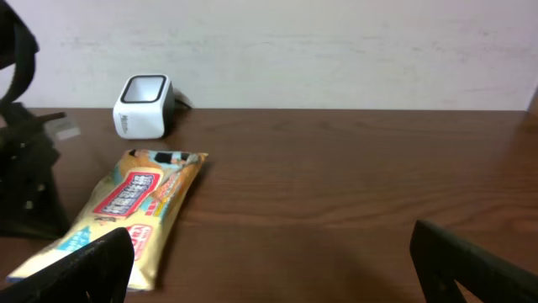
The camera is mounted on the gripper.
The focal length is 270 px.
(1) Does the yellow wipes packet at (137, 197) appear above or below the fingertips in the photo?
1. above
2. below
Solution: 1
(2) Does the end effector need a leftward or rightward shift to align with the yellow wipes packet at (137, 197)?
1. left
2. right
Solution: 1
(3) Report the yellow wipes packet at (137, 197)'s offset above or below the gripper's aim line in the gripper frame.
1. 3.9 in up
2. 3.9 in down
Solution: 2
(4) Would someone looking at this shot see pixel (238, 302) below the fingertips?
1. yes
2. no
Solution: 1
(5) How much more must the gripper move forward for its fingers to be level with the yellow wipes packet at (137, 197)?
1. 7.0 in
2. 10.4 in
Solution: 1
